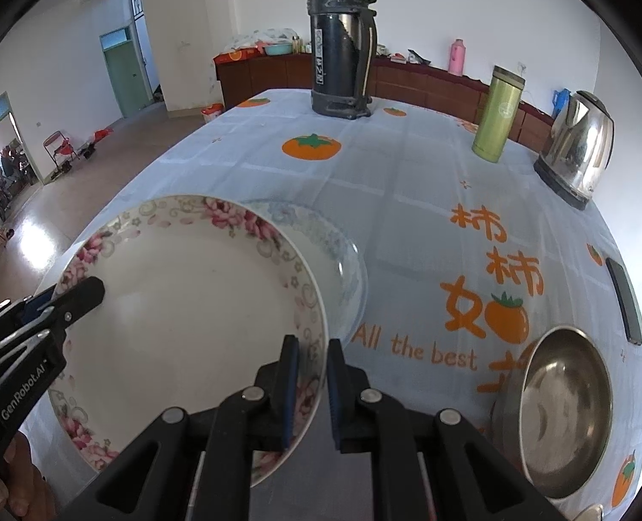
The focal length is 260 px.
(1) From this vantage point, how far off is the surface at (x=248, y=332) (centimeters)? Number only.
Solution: 13.3
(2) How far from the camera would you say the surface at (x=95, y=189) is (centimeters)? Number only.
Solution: 196.7
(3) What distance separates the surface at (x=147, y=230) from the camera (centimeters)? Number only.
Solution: 14.5
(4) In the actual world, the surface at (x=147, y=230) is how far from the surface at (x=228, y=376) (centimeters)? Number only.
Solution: 10.8
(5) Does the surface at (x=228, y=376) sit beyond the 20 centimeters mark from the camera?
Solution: no
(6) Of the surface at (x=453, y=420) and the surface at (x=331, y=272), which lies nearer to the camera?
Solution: surface at (x=453, y=420)
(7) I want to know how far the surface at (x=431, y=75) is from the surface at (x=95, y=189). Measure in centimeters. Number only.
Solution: 335.3
